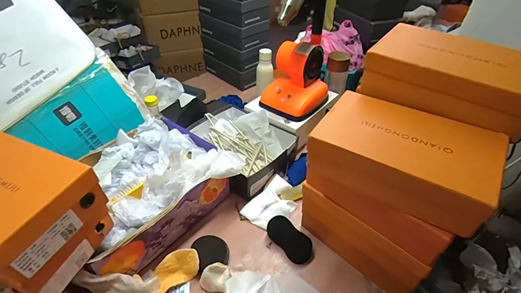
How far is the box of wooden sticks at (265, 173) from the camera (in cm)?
97.4
